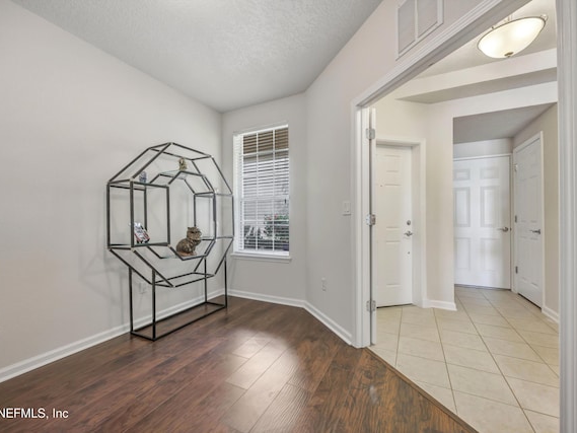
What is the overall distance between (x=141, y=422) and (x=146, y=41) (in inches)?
104

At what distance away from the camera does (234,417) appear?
4.41ft

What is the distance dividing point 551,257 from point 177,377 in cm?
386

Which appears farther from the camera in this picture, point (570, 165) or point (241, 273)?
point (241, 273)

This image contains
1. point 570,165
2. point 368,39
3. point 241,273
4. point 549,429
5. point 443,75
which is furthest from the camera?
point 241,273

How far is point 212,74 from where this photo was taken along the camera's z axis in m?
2.59

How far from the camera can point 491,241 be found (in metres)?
3.93

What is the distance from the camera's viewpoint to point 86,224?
2.07m

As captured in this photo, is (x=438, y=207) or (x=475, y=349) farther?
(x=438, y=207)

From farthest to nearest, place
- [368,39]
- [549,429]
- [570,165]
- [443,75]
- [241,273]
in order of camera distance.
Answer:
[241,273] → [443,75] → [368,39] → [549,429] → [570,165]

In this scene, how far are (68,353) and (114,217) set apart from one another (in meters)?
1.10

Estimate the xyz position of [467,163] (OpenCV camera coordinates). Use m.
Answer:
(2.73, -0.81, 4.03)

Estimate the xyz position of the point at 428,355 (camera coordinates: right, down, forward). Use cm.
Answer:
(106, 106, 200)

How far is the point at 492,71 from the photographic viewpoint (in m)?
2.59

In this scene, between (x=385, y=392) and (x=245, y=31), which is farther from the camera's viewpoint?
(x=245, y=31)

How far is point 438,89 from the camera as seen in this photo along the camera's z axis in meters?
2.78

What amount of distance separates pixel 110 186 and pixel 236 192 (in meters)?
1.54

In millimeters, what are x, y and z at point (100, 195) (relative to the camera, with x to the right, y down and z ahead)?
(-1619, -184, 2168)

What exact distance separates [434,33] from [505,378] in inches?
83.7

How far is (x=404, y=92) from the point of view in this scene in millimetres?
2876

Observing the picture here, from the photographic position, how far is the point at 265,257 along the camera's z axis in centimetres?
324

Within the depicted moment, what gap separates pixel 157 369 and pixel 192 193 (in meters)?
1.89

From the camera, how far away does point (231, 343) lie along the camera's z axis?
2.14m
